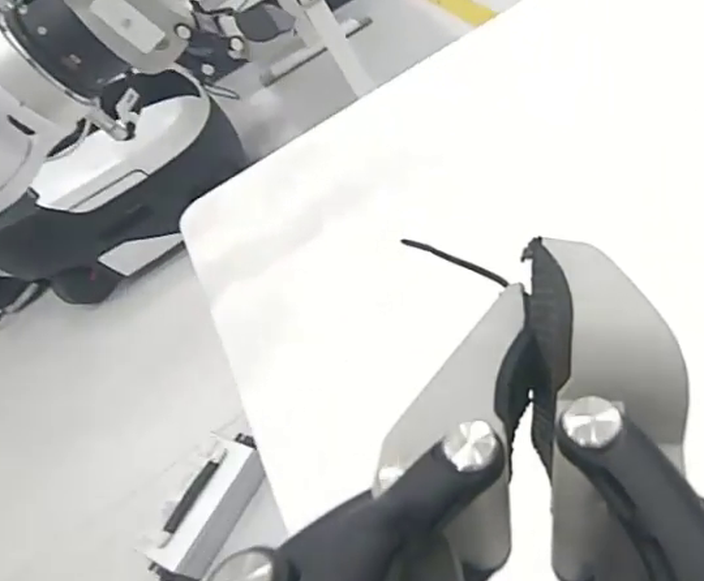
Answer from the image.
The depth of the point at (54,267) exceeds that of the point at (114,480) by 36 cm.
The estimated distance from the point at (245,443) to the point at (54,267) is 90 cm.
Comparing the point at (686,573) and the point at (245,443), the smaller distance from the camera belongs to the point at (686,573).
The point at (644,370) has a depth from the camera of 8 cm.
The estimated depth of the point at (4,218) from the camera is 182 cm.
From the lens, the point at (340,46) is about 165 cm away.
